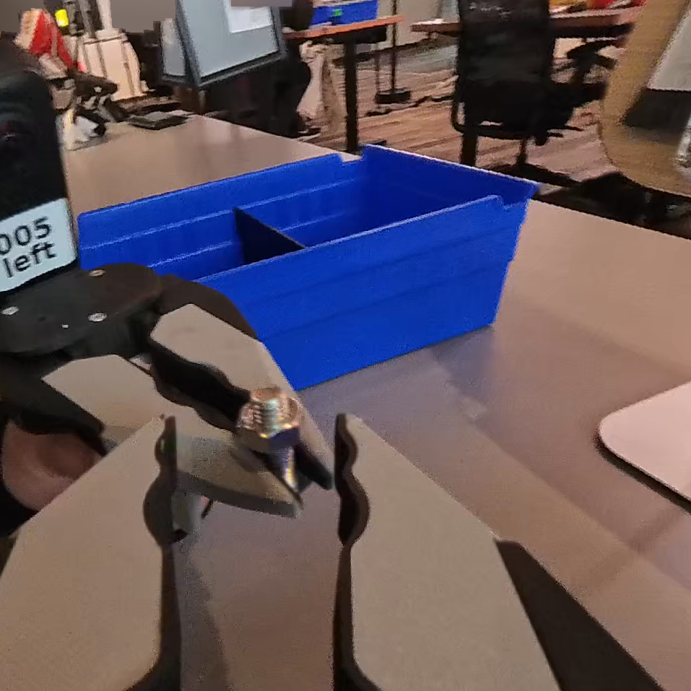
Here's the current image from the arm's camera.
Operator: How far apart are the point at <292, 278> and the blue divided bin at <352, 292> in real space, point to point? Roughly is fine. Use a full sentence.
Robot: The distance from the point at <292, 278> to the blue divided bin at <352, 292> is 50 millimeters.
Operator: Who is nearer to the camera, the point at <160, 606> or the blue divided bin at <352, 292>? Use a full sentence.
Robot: Looking at the point at <160, 606> and the blue divided bin at <352, 292>, the camera sits closer to the point at <160, 606>.
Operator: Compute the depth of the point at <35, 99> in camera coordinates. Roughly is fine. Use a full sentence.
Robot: The point at <35, 99> appears at a camera distance of 201 millimeters.
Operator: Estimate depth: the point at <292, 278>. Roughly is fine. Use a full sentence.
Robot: The distance between the lens and the point at <292, 278> is 369 millimeters.
